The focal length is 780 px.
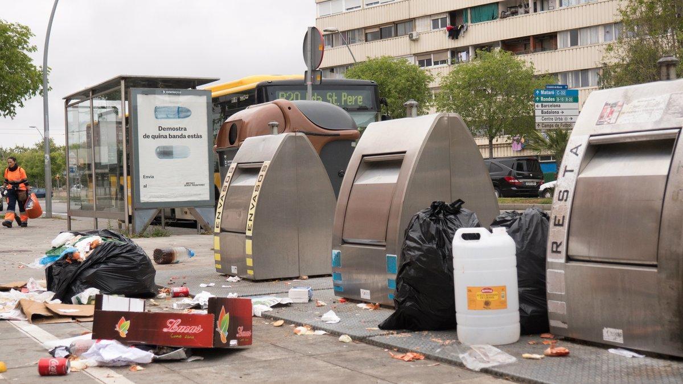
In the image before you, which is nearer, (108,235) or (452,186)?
(452,186)

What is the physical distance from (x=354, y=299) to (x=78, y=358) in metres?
2.54

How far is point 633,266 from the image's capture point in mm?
4312

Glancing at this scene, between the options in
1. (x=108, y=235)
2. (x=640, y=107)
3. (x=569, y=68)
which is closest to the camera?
(x=640, y=107)

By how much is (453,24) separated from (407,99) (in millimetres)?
10760

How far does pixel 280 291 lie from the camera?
24.5 ft

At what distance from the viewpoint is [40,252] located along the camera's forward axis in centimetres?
1280

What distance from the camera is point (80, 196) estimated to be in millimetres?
18312

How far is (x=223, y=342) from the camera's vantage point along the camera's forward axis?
16.1ft

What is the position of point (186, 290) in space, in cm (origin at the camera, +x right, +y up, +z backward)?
(-150, -96, -759)

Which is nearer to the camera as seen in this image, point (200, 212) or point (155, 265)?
point (155, 265)

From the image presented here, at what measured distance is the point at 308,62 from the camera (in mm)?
10031

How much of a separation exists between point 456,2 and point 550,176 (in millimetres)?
24167

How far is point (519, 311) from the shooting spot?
5098 millimetres

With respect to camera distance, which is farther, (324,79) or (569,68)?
(569,68)

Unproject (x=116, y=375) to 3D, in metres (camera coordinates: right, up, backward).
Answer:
(-1.29, -1.05, -4.46)

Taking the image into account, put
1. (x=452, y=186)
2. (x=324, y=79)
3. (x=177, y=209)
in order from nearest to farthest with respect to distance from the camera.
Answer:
(x=452, y=186) < (x=324, y=79) < (x=177, y=209)

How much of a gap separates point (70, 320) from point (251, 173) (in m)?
3.01

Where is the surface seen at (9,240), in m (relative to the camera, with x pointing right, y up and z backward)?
(-6.64, -0.98, -15.62)

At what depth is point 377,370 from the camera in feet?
14.5

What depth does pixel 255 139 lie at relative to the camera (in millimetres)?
8859

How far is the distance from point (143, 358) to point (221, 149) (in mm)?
8051

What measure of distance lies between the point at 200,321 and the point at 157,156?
428 inches
